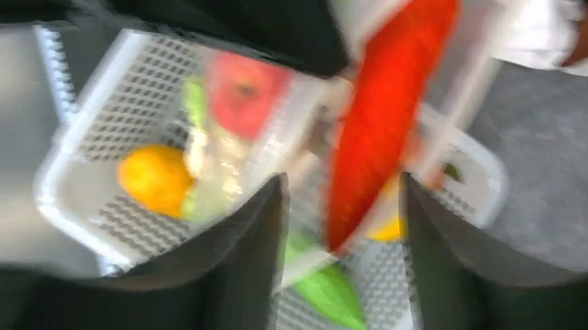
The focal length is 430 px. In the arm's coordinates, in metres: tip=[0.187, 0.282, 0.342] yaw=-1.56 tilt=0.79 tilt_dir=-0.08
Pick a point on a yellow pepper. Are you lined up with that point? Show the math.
Yellow pepper: at (151, 174)
Where the gripper would land if lowered vertically: (339, 179)
Error right in the image ≈ -0.155 m
Error up in the image ≈ -0.038 m
Image right, in the arm's axes = (cos(yaw), sin(yaw)) = (cos(-1.56), sin(-1.56)) = (0.011, -1.000)
Image up, in the arm's axes = (-sin(yaw), cos(yaw)) = (1.000, 0.011)
Move = error right × image right + error up × image up = -0.155 × (0.011, -1.000) + (-0.038) × (1.000, 0.011) = (-0.040, 0.155) m
Target = tip + move = (0.187, 0.282) + (-0.040, 0.155) = (0.147, 0.437) m
Length of the move = √((-0.040)² + 0.155²) = 0.160 m
Lined up (within 0.02 m)? 0.160 ≥ 0.02, so no
